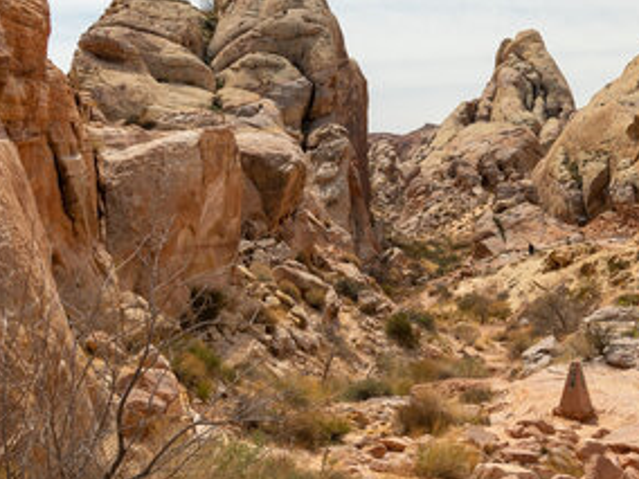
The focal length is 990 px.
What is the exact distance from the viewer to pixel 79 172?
12104mm

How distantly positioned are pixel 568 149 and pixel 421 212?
13.9m

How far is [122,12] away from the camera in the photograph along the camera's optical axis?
29019 millimetres

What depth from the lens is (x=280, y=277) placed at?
20.8 m

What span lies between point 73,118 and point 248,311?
6.04 metres

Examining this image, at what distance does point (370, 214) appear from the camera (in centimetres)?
3649

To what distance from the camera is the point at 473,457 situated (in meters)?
11.3

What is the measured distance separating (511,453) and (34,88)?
6522 millimetres

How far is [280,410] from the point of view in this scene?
503 inches

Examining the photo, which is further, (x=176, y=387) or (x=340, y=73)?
(x=340, y=73)

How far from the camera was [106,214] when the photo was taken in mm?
15555

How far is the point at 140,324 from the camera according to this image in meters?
11.6

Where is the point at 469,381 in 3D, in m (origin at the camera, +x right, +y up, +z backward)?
(2.60, -2.45, -17.11)

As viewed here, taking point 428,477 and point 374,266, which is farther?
point 374,266

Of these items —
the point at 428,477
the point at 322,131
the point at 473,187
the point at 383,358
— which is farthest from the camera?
the point at 473,187

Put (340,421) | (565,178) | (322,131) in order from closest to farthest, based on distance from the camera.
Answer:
(340,421)
(322,131)
(565,178)

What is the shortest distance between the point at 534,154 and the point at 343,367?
36.7 meters

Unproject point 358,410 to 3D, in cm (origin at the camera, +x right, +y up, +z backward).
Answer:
(61, -240, -1432)

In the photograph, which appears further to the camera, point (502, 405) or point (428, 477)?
point (502, 405)

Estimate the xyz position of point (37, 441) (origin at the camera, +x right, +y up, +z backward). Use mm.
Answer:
(-1574, -1167, -6373)

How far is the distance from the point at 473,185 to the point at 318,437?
41418mm

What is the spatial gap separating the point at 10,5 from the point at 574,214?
32353 mm

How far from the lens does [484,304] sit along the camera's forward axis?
2800cm
